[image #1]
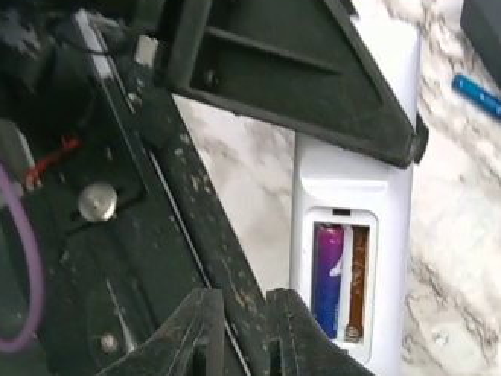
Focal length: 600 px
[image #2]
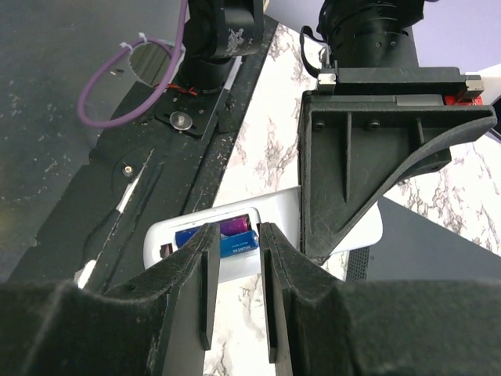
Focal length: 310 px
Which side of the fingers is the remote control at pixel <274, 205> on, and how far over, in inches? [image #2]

right by 0.7

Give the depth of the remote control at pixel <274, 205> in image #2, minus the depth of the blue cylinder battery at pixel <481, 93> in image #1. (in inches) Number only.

-8.3

